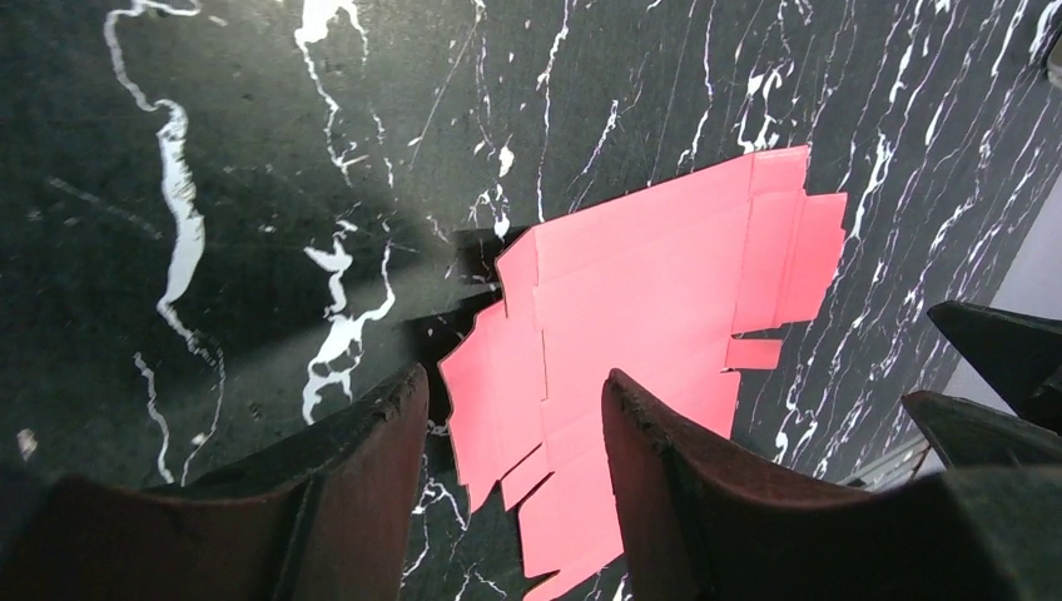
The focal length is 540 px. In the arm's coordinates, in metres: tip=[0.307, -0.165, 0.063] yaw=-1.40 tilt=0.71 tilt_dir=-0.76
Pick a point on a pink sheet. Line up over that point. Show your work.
Pink sheet: pixel (691, 263)
Where the gripper would land: (437, 306)
Gap right in the picture ≈ 0.128 m
Gap up in the picture ≈ -0.014 m (measured in the arm's xy plane; from this camera angle, the point appears above the landing spot)
Picture right, in the arm's axes = (cos(yaw), sin(yaw)) = (cos(-1.40), sin(-1.40)) = (0.170, -0.985)
Picture up, in the arm's axes = (-sin(yaw), cos(yaw)) = (0.985, 0.170)
Move = gap right × picture right + gap up × picture up = 0.128 × (0.170, -0.985) + (-0.014) × (0.985, 0.170) = (0.008, -0.128) m
New position = tip + move = (0.307, -0.165) + (0.008, -0.128) = (0.315, -0.293) m
Length of the move = √(0.008² + (-0.128)²) = 0.128 m
Lined up before moving (within 0.02 m)? 0.128 ≥ 0.02, so no
